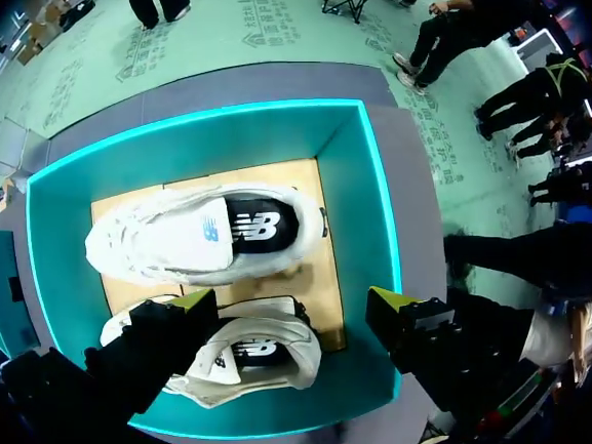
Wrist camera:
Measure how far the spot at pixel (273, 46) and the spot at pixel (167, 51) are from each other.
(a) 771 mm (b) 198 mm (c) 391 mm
a
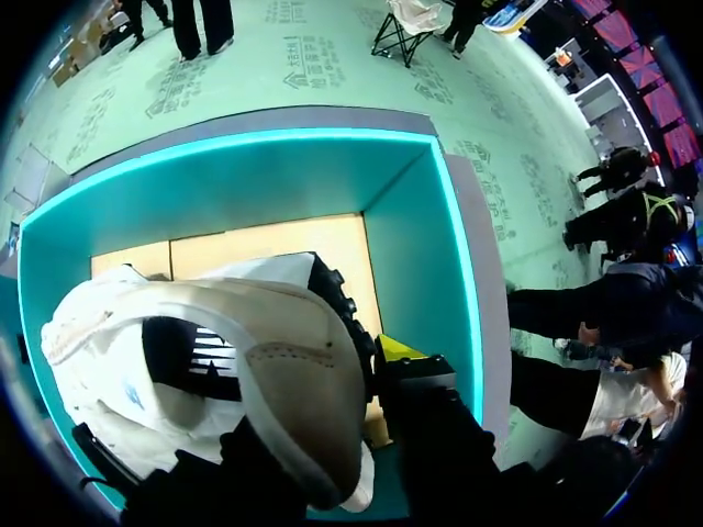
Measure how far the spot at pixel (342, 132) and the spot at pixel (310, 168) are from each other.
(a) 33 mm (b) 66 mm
a
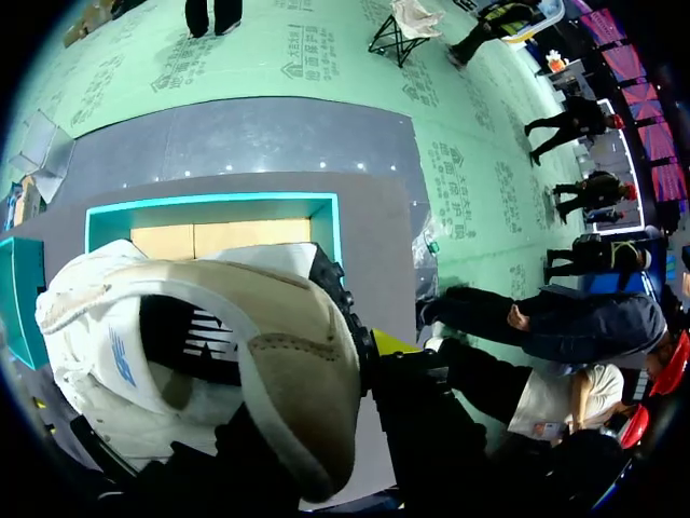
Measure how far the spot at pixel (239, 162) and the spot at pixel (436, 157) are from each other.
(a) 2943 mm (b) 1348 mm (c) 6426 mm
b
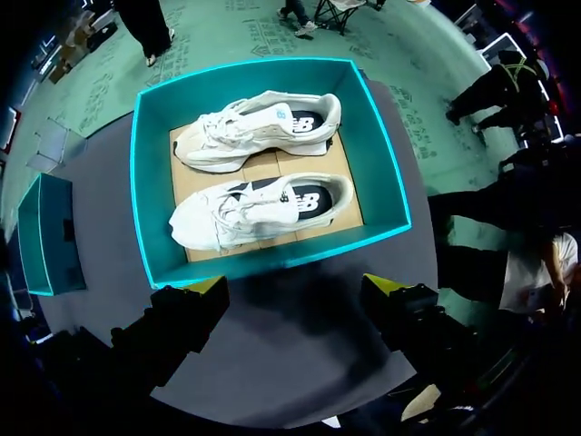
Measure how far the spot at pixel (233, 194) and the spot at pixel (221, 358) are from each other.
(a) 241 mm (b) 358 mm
b
